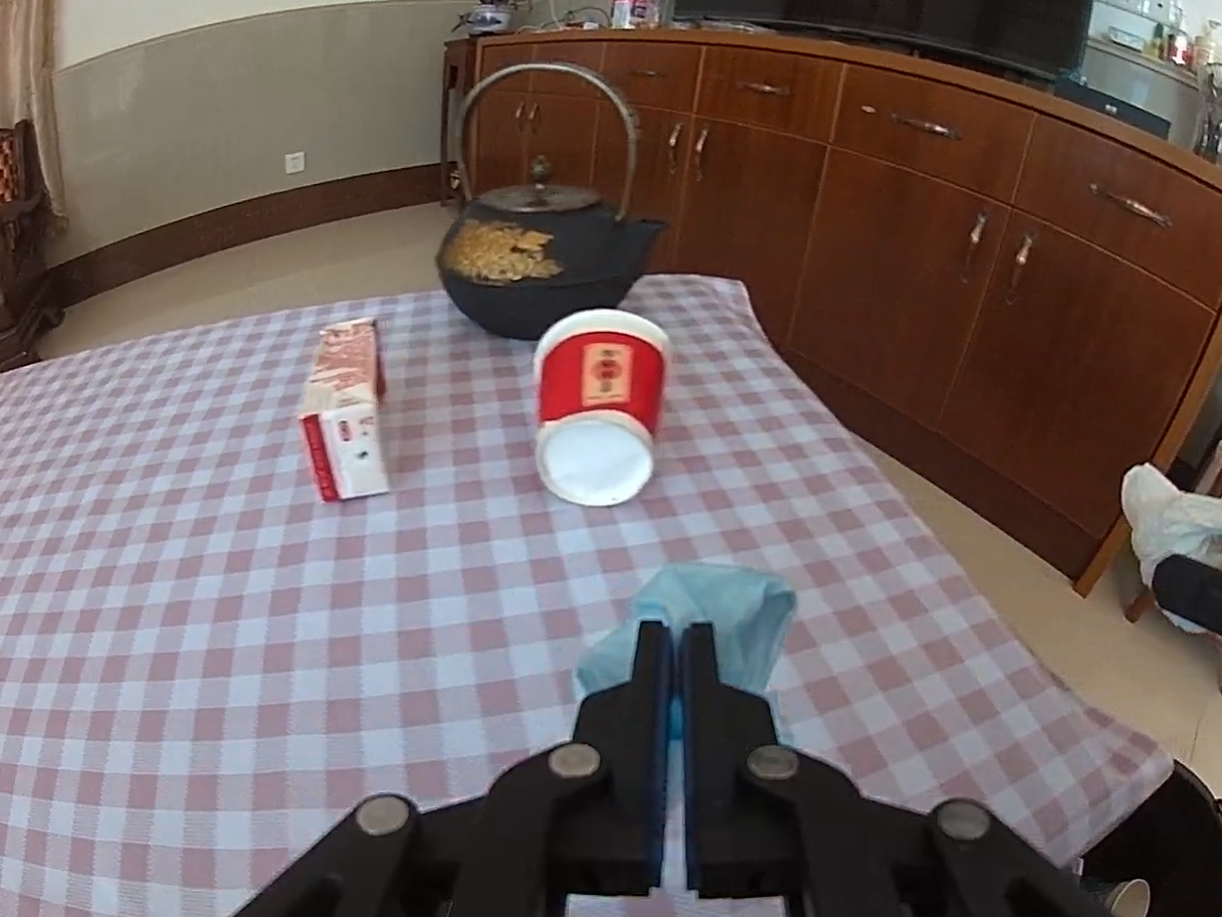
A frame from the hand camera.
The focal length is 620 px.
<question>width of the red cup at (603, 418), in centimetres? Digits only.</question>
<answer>5.7</answer>
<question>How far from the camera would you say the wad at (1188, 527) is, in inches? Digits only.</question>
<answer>5.6</answer>
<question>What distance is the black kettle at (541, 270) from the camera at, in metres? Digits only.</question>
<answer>0.362</answer>
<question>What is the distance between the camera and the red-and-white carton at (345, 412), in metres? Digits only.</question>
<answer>0.244</answer>
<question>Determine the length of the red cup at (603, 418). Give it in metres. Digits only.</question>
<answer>0.099</answer>
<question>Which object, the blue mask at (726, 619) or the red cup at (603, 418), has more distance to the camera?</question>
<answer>red cup</answer>
